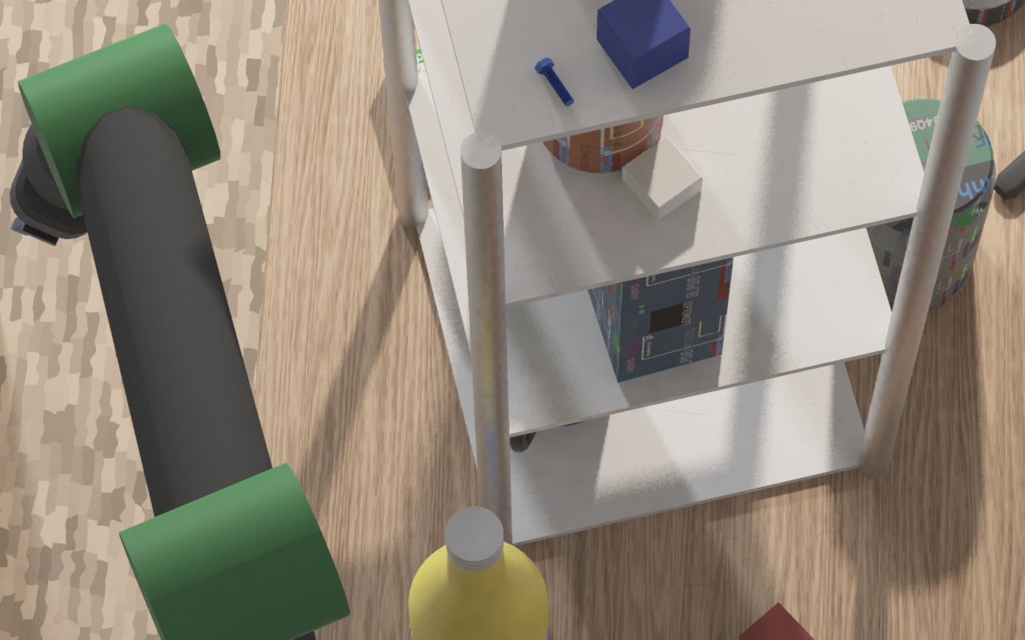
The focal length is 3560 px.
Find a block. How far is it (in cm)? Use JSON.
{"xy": [642, 38], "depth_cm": 160.9}
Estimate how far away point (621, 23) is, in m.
1.612
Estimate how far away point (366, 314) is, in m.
2.201
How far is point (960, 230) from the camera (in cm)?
208.7
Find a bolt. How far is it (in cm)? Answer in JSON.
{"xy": [553, 80], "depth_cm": 162.9}
